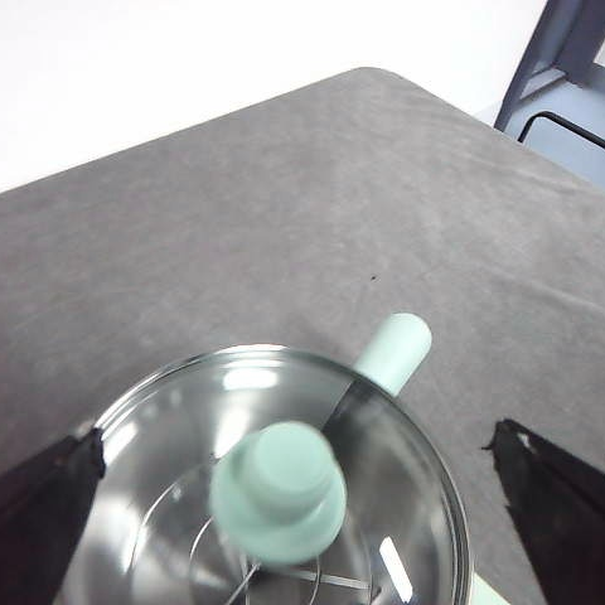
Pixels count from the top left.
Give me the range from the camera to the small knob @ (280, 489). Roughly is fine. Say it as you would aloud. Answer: One hundred eighty-nine millimetres
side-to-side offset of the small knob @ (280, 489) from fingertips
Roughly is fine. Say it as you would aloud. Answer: Left by seven millimetres
